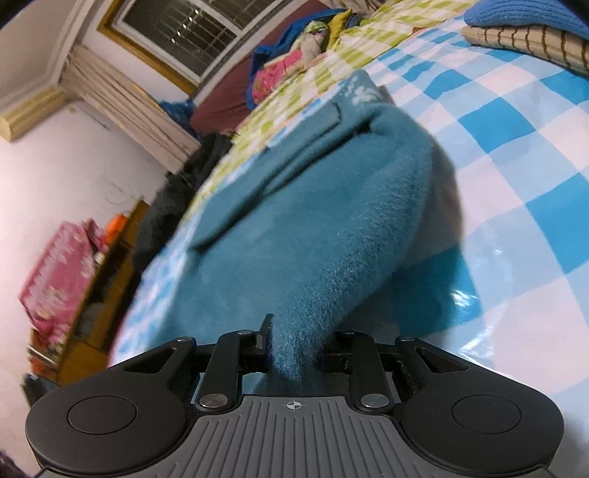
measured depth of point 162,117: 2055 mm
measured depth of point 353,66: 543 mm
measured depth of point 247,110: 2007 mm
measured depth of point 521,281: 113 mm
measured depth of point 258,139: 746 mm
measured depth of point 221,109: 2063 mm
